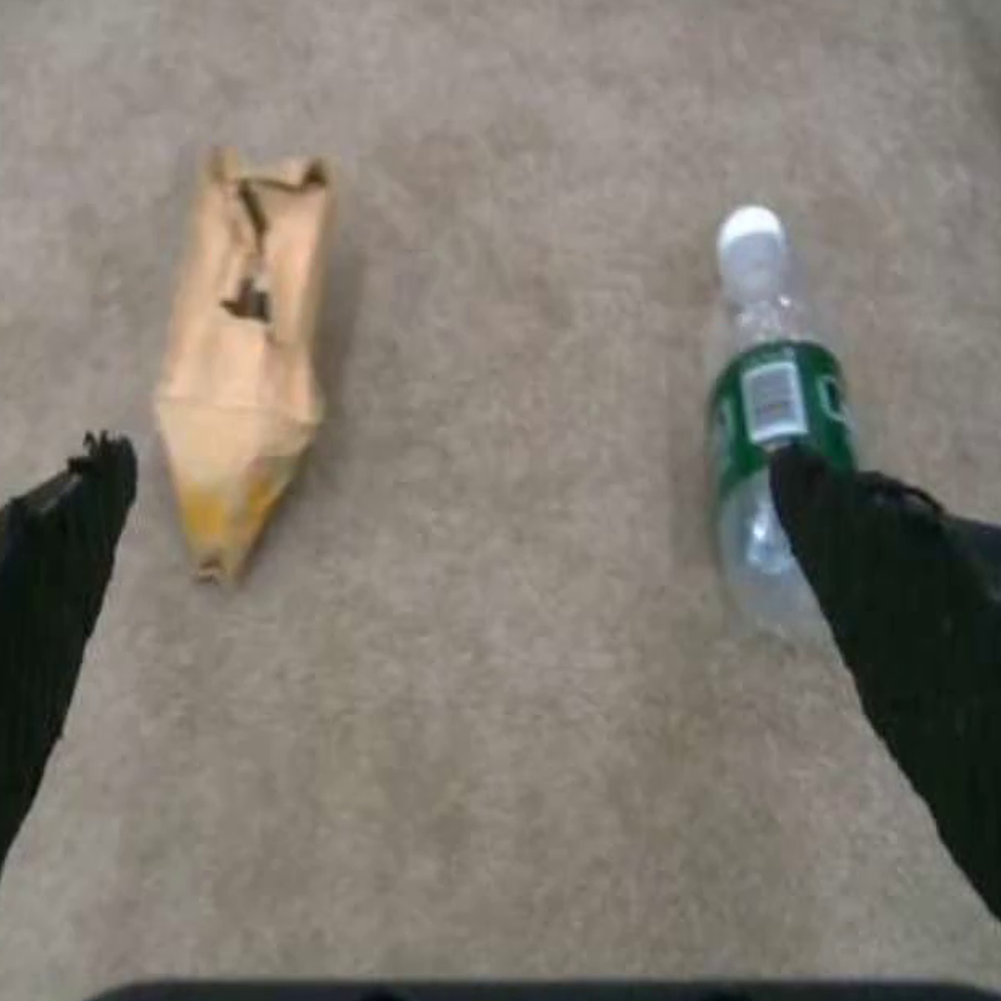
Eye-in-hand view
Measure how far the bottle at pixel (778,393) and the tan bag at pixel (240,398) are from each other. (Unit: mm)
Roughly 237 millimetres.

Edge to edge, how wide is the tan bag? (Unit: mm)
Roughly 72 millimetres.

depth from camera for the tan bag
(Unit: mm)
Roughly 375 millimetres.

